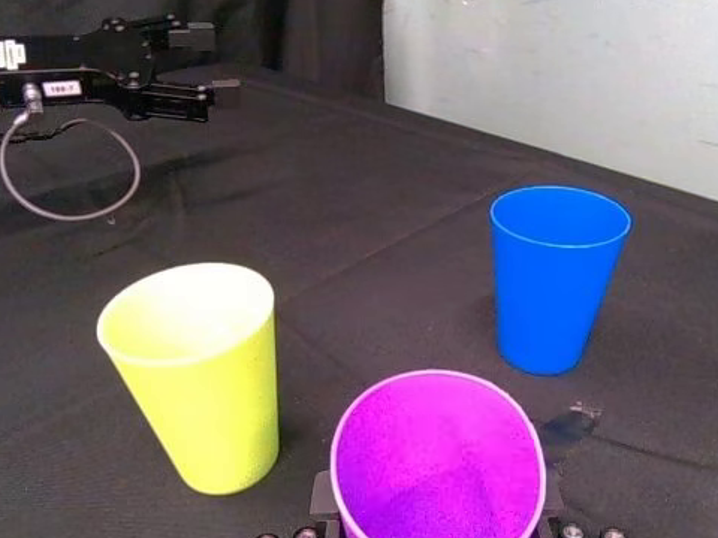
Tell me the distance between the camera and the small white label at [60, 85]. I need it in centimetres. 39 centimeters
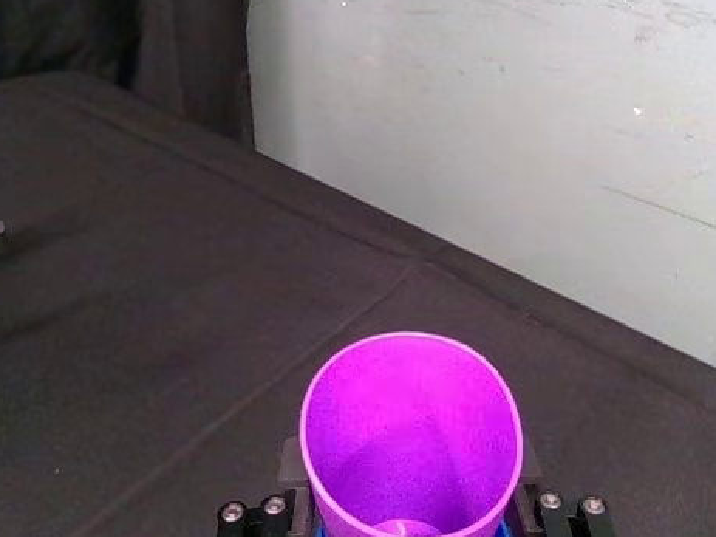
Tell me the distance between the camera and the purple cup at [409, 457]. I need it in centimetres. 19 centimeters
